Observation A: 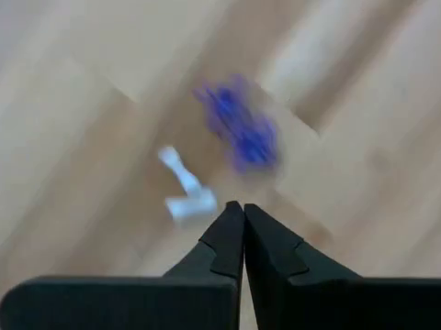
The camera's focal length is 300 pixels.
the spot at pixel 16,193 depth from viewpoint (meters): 0.152
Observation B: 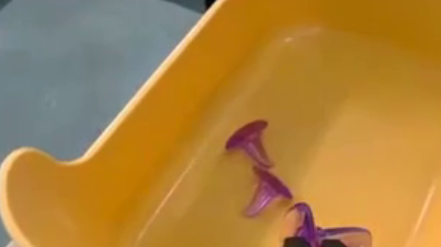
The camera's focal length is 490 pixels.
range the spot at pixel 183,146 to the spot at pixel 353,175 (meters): 0.081
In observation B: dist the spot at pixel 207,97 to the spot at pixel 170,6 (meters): 1.388
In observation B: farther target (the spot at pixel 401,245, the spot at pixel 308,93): spot at pixel 308,93
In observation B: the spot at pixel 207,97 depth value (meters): 0.241
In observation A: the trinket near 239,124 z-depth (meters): 0.161
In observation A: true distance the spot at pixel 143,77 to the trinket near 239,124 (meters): 0.056
